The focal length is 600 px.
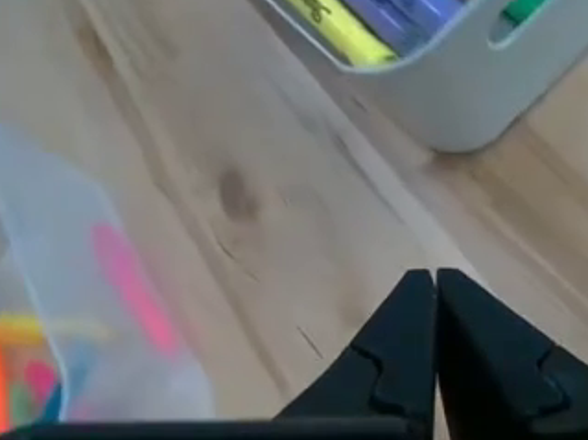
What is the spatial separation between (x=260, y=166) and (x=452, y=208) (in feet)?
0.336

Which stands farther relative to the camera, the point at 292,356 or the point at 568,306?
the point at 292,356

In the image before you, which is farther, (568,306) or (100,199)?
(100,199)

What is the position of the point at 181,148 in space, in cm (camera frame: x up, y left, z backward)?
(3.9, 5.9, -32.9)

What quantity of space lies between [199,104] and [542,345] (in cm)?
28.5

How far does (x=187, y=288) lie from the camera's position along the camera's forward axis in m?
0.295

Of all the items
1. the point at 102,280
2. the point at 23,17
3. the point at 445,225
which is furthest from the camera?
the point at 23,17

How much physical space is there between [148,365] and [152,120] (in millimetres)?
137

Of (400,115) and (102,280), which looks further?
(102,280)

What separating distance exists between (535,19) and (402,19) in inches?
2.89

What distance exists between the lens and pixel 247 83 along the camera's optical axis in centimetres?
31.9

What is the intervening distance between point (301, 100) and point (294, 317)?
0.350 feet

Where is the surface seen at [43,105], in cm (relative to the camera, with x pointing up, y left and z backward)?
(7.5, 16.1, -41.2)

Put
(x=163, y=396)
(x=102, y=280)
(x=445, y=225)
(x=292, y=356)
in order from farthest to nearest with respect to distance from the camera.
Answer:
(x=102, y=280), (x=163, y=396), (x=292, y=356), (x=445, y=225)

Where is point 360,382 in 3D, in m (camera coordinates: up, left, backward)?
(-0.018, -0.007, -0.065)

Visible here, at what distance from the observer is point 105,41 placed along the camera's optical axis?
0.399m

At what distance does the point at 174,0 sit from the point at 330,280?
0.221 metres

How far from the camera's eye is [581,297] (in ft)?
0.646

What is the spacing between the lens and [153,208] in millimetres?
325

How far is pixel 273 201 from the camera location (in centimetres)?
28.4

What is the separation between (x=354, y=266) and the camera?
25.0 centimetres

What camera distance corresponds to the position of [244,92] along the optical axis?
31.8cm

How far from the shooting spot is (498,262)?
21.7cm
